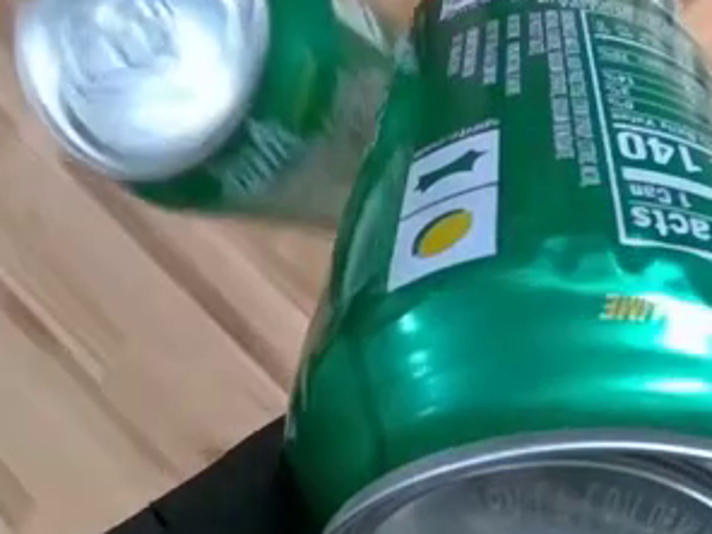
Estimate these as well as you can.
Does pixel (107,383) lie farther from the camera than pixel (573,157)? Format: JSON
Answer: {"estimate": true}
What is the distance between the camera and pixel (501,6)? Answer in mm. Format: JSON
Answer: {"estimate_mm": 123}
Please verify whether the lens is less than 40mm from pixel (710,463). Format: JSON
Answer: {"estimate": false}
